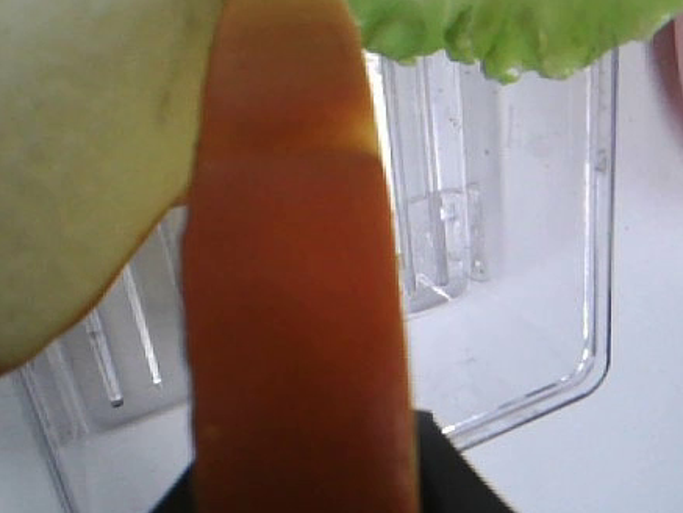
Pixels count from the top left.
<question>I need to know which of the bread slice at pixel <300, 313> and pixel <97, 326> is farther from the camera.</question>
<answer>pixel <97, 326></answer>
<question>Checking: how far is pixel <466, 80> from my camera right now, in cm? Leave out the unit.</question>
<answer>20.9</answer>
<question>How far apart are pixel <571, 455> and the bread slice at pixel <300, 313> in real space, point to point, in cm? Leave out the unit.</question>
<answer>24.9</answer>
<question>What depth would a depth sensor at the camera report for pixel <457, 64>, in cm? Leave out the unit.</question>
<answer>20.6</answer>
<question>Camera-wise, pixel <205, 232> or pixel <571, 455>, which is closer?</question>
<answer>pixel <205, 232></answer>
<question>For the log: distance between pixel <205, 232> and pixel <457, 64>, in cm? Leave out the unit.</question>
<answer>15.5</answer>
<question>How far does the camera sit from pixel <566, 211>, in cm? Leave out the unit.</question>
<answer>24.5</answer>
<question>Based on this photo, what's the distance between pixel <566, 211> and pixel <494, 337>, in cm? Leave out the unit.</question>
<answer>4.5</answer>
